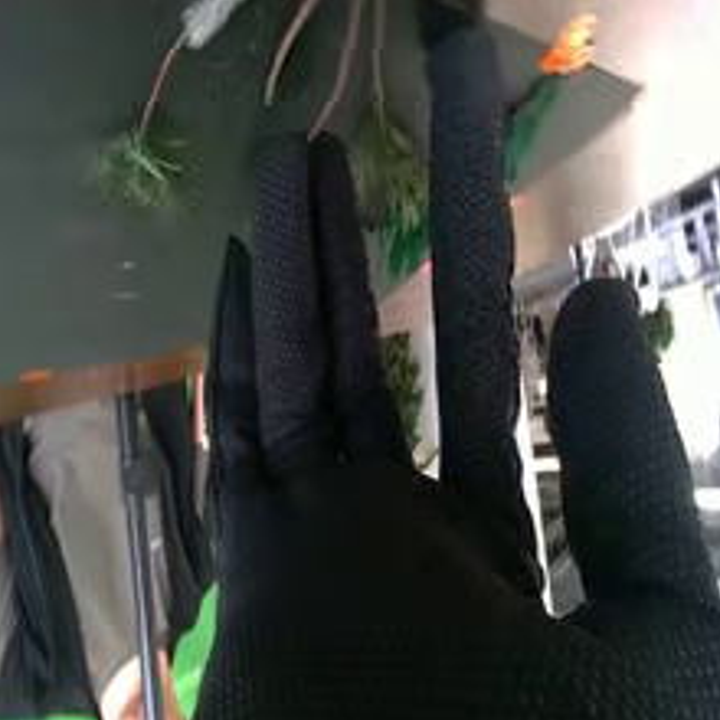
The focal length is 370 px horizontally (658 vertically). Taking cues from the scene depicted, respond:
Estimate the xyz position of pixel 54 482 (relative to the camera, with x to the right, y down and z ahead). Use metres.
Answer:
(-0.575, 0.130, 0.694)

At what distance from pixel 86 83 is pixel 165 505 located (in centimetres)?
80.2

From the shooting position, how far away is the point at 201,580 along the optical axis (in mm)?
833

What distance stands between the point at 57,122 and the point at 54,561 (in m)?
0.799

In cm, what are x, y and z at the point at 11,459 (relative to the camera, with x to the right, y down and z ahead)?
(-62.4, 10.1, 66.4)

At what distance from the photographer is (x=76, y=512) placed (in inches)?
27.91

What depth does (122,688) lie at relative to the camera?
2.346 feet

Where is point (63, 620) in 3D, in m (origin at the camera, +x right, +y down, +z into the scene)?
(-0.552, 0.273, 0.688)

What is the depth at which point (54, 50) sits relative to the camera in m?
0.089

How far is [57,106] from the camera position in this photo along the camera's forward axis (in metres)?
0.100

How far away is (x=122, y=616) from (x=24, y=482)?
0.724ft

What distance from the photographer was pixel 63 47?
0.088m

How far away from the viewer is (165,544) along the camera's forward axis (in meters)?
0.786

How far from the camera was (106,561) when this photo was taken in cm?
72.5

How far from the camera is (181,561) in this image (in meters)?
0.807
